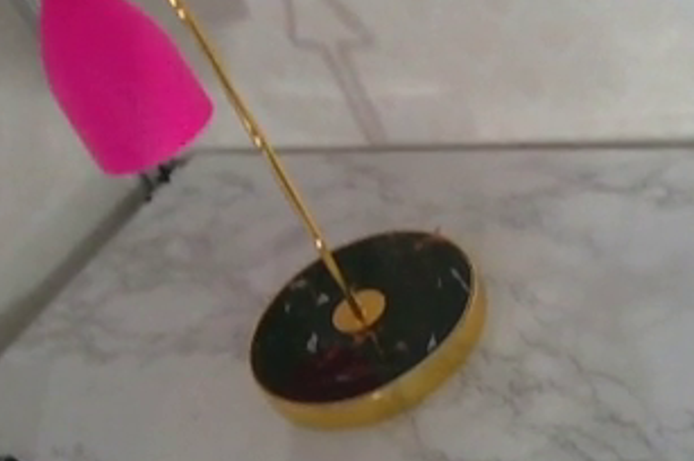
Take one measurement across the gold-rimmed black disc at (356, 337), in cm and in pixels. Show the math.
Physical size ~ 14.8 cm
Edge pixels: (259, 386), (477, 277)
Apparent size = sqrt((477 - 259)**2 + (386 - 277)**2) = 244 px
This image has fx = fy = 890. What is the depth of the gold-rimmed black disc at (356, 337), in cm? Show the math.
Depth = focal length * physical size / apparent size = 890 * 14.8 / 244 = 54.0 cm
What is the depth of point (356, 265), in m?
0.595
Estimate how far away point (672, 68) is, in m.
0.570
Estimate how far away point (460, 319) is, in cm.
51.8
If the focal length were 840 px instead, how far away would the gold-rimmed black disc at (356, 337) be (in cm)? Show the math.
Depth = focal length * physical size / apparent size = 840 * 14.8 / 244 = 51.0 cm
